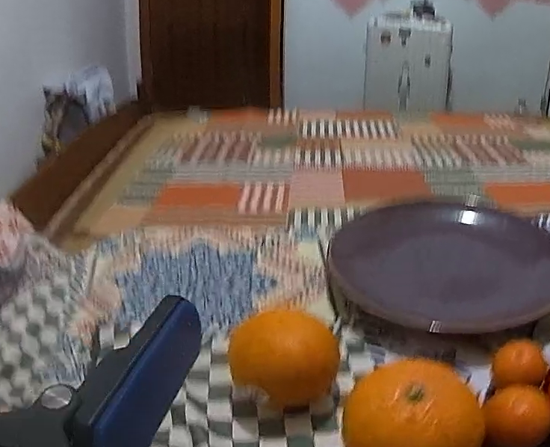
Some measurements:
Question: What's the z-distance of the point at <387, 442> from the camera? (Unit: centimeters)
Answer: Somewhere near 17.8cm.

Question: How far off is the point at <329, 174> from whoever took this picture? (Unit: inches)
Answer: About 39.8in.

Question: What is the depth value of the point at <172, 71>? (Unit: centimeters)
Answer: 279.4cm or so.

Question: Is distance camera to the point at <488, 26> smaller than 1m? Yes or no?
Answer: No

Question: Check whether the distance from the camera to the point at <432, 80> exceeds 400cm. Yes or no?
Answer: No

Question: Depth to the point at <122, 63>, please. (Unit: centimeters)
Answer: 269.8cm from the camera.

